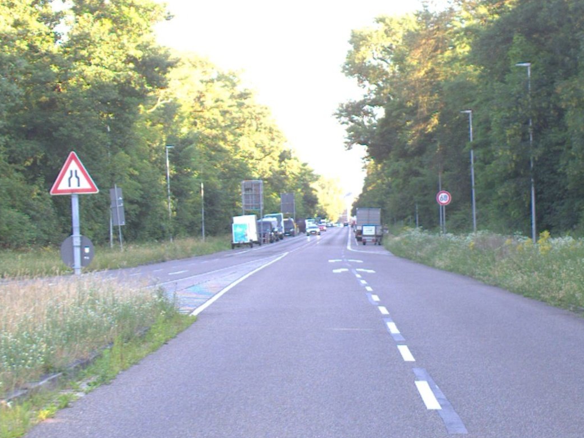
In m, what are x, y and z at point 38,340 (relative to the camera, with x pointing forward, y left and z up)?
(19.16, 2.51, -1.20)

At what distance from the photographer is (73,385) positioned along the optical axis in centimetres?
1838

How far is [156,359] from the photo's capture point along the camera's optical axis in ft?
73.6

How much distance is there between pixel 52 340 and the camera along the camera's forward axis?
19.6m

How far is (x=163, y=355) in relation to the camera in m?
23.4

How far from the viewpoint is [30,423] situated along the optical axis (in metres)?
14.4

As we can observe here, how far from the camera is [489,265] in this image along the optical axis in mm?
57524

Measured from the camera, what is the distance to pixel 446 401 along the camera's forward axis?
1738 cm

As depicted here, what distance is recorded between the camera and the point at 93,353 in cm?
2077

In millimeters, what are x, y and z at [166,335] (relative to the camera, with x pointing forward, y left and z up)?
(26775, 1744, -1595)

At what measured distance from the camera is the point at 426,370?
2109 cm
